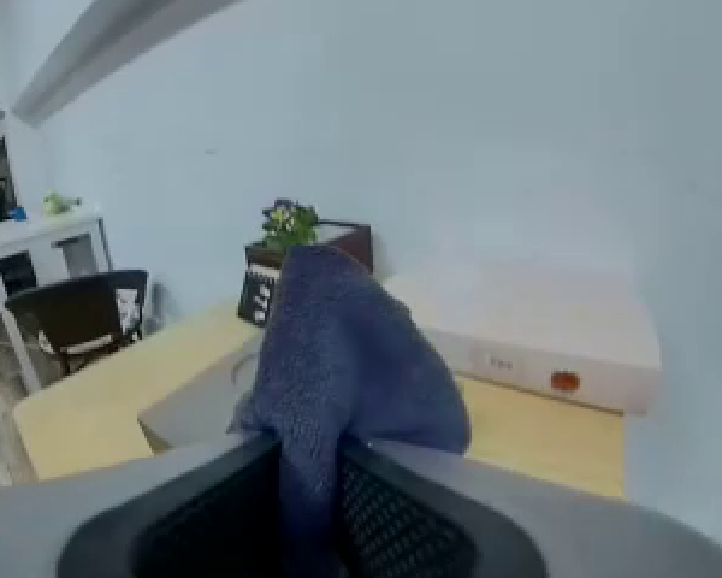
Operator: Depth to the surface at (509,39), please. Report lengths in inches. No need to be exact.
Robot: Roughly 17 in.
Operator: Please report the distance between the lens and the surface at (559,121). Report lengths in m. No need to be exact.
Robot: Roughly 0.45 m.
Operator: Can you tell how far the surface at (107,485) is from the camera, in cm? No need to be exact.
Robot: Roughly 6 cm.
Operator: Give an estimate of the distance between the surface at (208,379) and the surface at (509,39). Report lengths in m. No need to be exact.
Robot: Roughly 0.59 m.
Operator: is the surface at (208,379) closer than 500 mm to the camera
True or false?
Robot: True.
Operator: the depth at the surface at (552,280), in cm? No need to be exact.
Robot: Roughly 48 cm.
